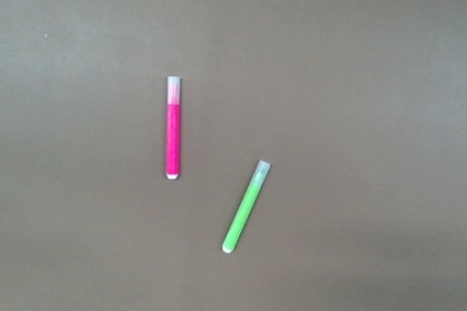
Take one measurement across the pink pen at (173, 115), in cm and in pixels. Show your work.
Real size ≈ 13.3 cm
Opposite edges: (173, 76), (173, 179)
Size in the image = 179 − 76 = 103 px
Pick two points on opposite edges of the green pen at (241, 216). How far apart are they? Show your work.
Real size ≈ 13.2 cm
Opposite edges: (226, 251), (266, 162)
Size in the image = √((266 − 226)² + (251 − 162)²) = 98 px
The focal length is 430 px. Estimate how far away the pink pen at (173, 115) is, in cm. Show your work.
Depth = focal length × real size ÷ size in the image = 430 × 13.3 ÷ 103 = 55.5 cm
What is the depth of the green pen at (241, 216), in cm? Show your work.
Depth = focal length × real size ÷ size in the image = 430 × 13.2 ÷ 98 = 57.9 cm
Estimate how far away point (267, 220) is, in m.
0.576
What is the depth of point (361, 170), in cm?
56.5
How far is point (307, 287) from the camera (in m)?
0.586
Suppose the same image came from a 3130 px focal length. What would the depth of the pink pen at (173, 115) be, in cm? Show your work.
Depth = focal length × real size ÷ size in the image = 3130 × 13.3 ÷ 103 = 404.2 cm
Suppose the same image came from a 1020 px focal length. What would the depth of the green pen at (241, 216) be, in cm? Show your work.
Depth = focal length × real size ÷ size in the image = 1020 × 13.2 ÷ 98 = 137.4 cm
